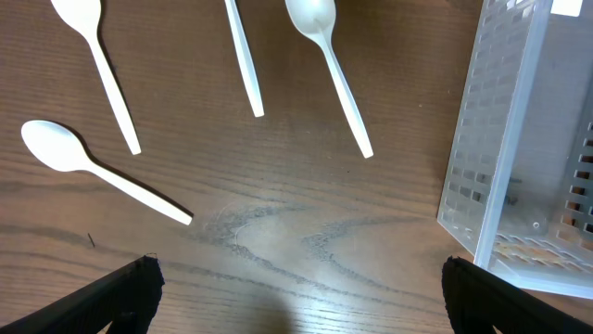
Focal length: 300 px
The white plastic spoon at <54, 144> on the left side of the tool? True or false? true
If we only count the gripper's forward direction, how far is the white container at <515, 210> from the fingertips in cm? 15.4
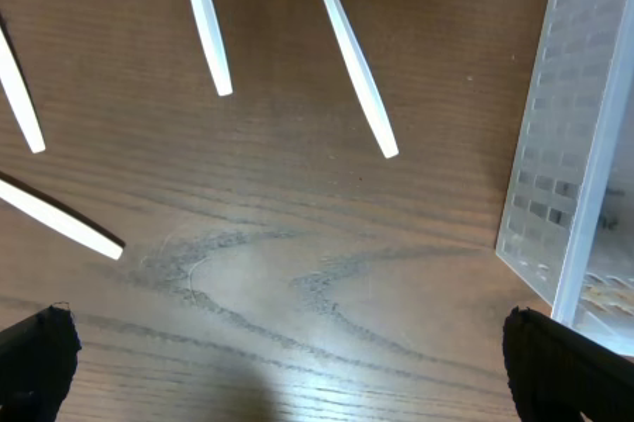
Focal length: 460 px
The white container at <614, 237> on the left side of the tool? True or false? false
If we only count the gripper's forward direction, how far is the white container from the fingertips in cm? 15.4
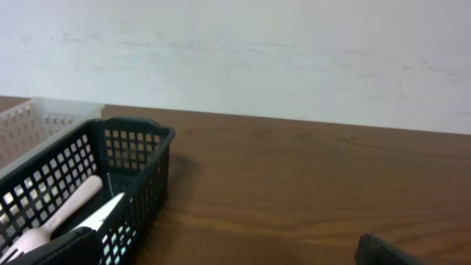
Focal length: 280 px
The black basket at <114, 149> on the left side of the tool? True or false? true
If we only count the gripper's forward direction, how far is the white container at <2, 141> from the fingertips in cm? 25.7
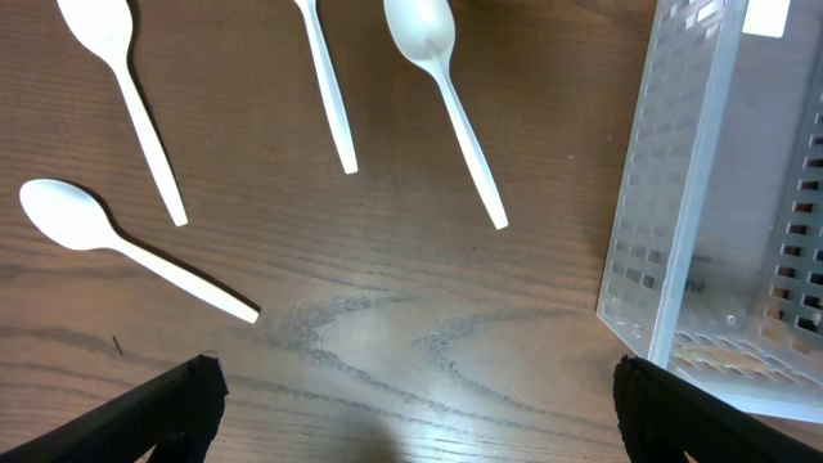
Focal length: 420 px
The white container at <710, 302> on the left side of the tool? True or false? false
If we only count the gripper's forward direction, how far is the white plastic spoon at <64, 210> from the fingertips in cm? 17.1
